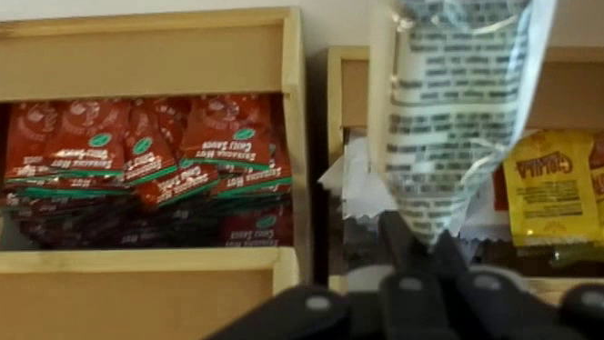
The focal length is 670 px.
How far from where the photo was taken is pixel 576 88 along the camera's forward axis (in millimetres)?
329

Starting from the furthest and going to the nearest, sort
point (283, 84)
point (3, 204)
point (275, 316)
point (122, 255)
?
point (3, 204) → point (283, 84) → point (122, 255) → point (275, 316)

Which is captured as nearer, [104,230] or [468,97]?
[468,97]

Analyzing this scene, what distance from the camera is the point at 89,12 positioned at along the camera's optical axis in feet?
1.080

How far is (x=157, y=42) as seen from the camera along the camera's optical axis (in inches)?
12.72

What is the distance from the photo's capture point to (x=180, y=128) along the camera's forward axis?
0.312 m

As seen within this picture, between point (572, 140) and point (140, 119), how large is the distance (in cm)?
20.8

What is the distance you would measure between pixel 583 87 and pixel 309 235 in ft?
0.501

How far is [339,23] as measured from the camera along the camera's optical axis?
33.0 centimetres

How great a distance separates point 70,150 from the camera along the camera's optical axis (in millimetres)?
304

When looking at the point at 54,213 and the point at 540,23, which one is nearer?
the point at 540,23

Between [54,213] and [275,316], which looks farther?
[54,213]

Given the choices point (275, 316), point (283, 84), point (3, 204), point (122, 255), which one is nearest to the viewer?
point (275, 316)

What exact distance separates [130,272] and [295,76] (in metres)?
0.112

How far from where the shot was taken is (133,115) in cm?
31.3

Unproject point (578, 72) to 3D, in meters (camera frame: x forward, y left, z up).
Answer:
(0.335, -0.138, 0.049)

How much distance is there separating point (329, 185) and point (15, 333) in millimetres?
155

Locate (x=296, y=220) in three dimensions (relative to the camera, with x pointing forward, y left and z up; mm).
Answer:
(322, 3, -24)

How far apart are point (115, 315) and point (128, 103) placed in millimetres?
107

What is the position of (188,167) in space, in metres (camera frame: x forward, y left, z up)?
(0.308, 0.052, 0.001)

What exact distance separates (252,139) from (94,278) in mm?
94

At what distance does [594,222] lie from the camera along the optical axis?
31.2 centimetres

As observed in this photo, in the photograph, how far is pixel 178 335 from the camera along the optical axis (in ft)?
0.795
